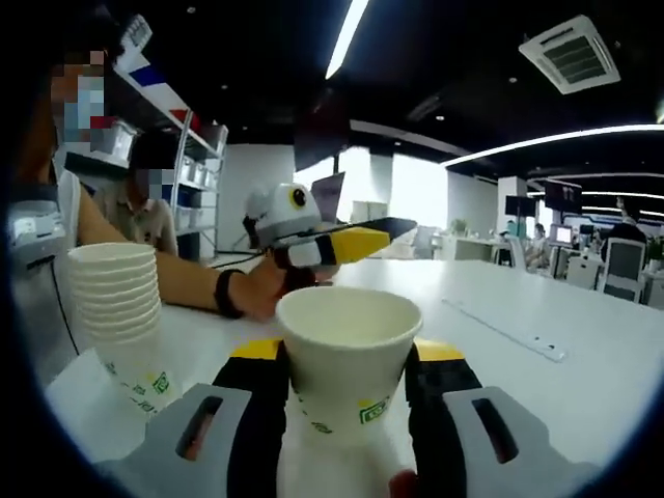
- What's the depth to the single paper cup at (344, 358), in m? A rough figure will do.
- 0.07 m.
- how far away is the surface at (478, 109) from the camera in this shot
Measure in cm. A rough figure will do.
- 268 cm.
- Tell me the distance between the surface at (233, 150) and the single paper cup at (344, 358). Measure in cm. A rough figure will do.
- 543 cm.
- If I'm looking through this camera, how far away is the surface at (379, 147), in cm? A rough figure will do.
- 502 cm.
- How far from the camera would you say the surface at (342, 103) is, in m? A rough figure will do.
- 0.72 m.
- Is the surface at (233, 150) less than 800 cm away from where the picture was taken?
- Yes.
